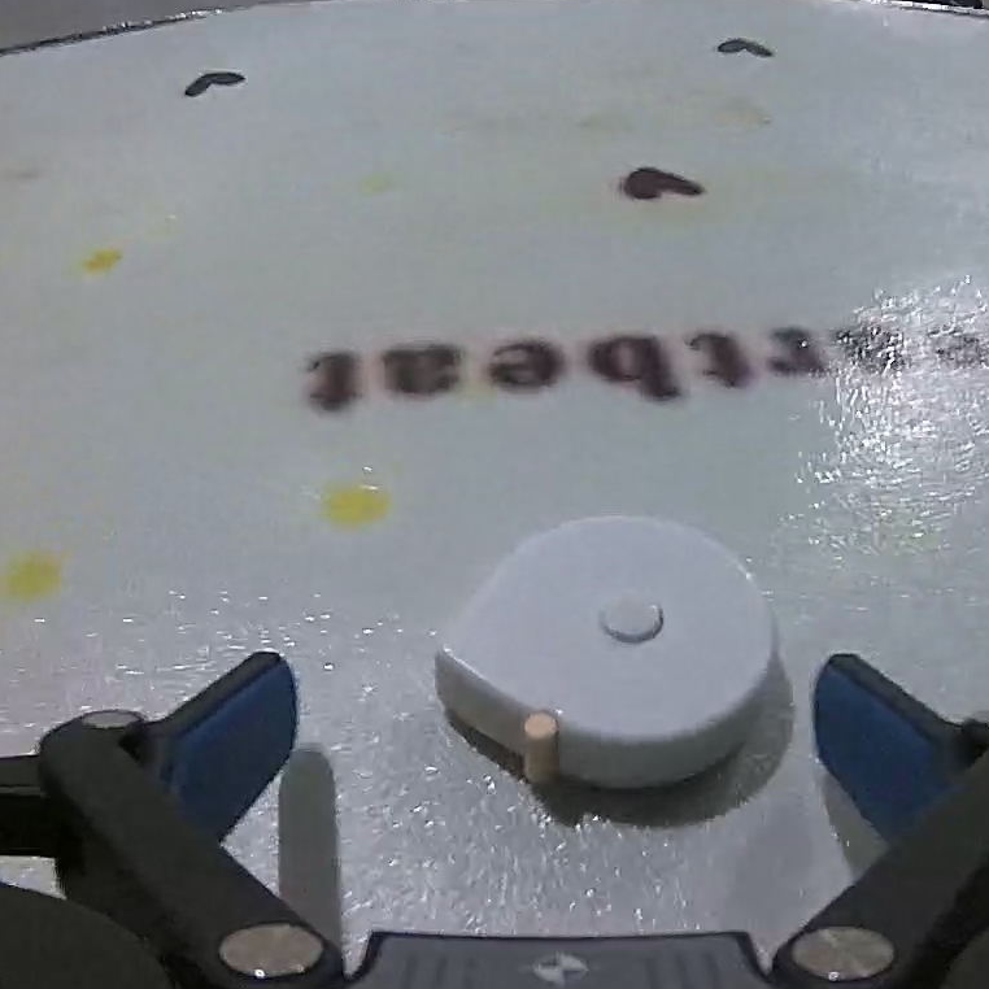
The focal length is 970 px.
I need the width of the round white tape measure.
~5.3 cm
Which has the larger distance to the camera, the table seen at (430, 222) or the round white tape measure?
the table
